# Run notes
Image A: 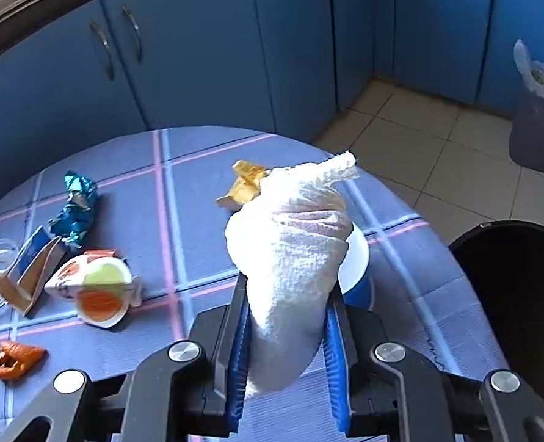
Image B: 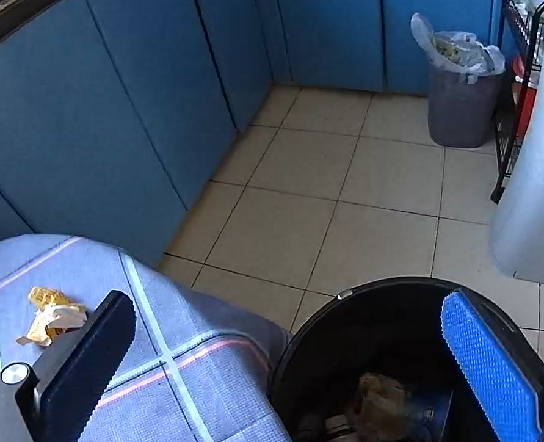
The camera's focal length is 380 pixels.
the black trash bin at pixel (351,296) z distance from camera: 31.4 cm
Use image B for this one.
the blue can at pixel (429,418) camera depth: 38.3 cm
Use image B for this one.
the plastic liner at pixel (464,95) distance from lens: 95.4 cm
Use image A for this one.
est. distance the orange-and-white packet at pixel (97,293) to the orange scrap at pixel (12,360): 10.8 cm
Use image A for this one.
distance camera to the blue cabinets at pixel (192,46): 68.2 cm
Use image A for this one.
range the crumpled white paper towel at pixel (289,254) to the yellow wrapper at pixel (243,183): 24.0 cm
